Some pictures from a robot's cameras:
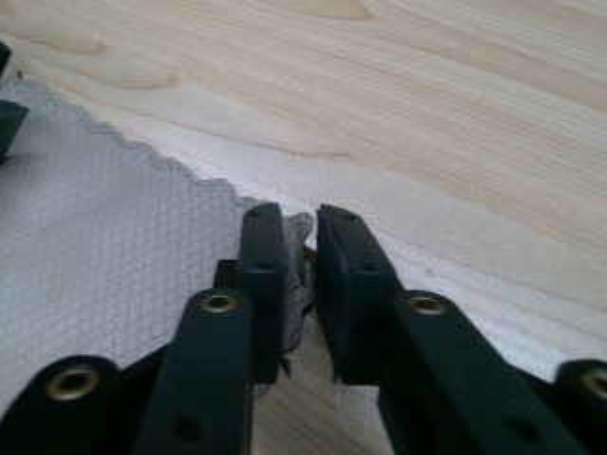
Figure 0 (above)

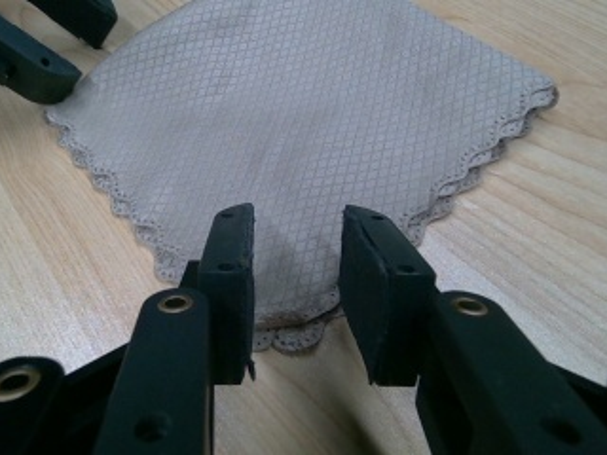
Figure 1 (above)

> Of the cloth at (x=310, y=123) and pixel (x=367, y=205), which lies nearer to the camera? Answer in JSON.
{"answer": "pixel (x=367, y=205)"}
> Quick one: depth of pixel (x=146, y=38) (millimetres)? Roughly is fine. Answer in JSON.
{"answer_mm": 148}
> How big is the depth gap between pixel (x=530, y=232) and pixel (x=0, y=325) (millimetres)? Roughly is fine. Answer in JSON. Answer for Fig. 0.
{"answer_mm": 23}
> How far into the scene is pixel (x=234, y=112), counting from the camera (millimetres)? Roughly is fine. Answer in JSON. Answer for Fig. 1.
{"answer_mm": 136}
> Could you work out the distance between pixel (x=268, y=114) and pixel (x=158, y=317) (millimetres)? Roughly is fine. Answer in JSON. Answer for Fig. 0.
{"answer_mm": 76}
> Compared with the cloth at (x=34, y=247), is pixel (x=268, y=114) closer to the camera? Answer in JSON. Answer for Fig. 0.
{"answer": false}
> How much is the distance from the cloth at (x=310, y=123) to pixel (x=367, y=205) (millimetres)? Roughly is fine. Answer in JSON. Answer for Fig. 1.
{"answer_mm": 37}
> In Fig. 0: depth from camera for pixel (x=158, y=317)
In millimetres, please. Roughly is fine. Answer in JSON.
{"answer_mm": 91}
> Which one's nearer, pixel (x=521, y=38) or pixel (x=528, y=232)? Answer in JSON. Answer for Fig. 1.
{"answer": "pixel (x=528, y=232)"}
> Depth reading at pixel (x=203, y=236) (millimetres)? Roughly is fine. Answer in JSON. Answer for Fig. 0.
{"answer_mm": 101}
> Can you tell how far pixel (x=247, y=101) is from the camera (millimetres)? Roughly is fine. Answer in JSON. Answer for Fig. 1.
{"answer_mm": 139}
